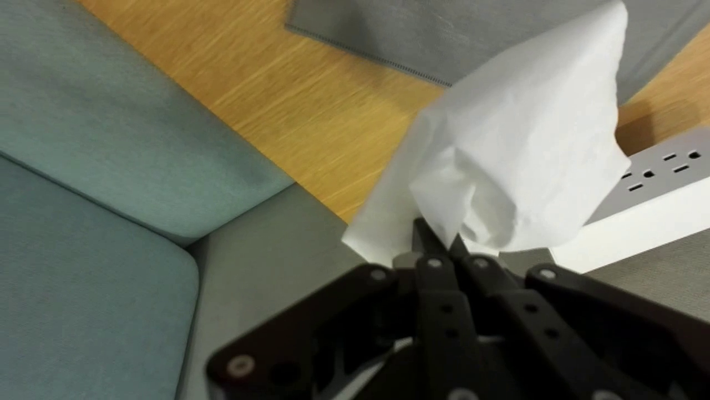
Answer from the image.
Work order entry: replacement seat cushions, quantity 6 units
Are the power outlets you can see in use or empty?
Empty, nothing plugged in

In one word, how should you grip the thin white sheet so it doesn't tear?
Gently

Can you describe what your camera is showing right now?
My black gripper is at a crumpled white tissue-like sheet, with a wood-grain surface, grey-green cushioned panels and a strip of power outlets around it.

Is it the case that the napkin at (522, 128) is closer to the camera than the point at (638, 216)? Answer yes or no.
yes

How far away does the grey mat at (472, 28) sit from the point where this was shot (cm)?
26.5 centimeters

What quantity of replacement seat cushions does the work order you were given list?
The work order lists 6 units.

